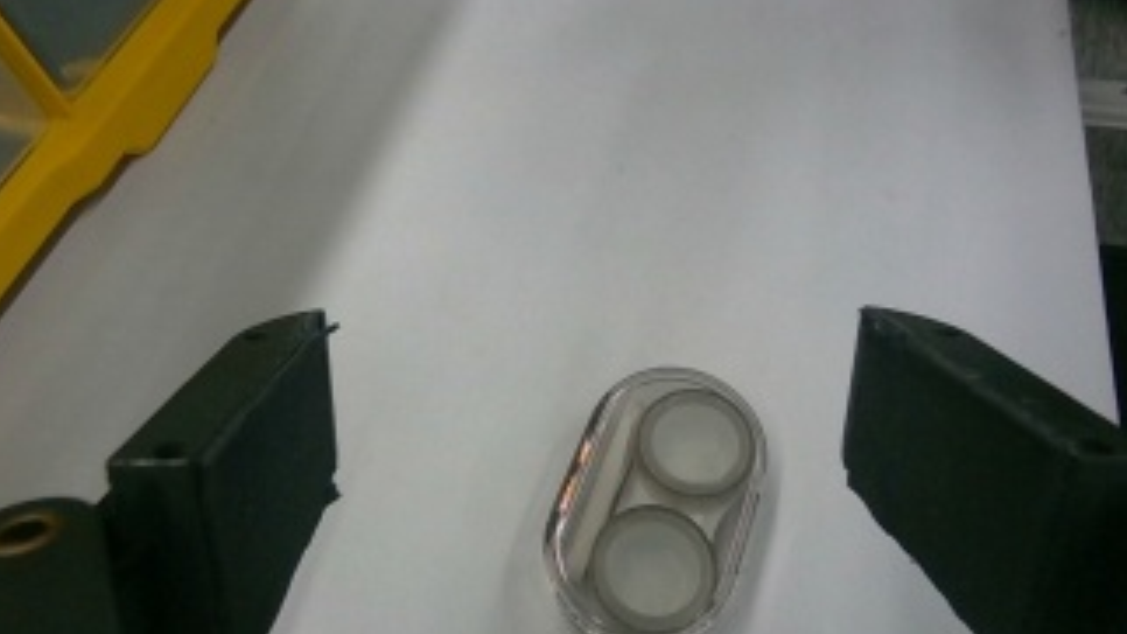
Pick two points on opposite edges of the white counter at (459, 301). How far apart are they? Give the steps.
Real size ≈ 31.3 cm
Edge pixels: (15, 301), (1100, 301)
Size in the image = 1100 - 15 = 1085 px
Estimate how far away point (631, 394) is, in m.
0.183
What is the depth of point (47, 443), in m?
0.205
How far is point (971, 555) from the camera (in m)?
0.078
